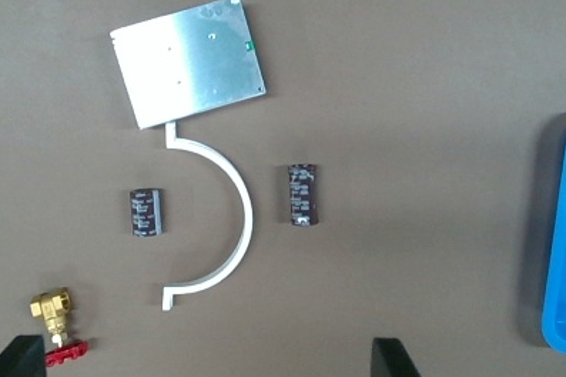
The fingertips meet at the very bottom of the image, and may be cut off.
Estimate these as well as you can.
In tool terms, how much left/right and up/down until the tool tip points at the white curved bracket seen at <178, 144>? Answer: Translate 55 mm to the left and 41 mm up.
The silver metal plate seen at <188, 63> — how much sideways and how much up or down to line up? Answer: About 43 mm to the left and 121 mm up.
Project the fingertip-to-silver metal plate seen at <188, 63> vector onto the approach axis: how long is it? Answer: Around 384 mm forward.
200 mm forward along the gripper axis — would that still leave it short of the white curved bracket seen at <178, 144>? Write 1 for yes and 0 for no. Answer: 1
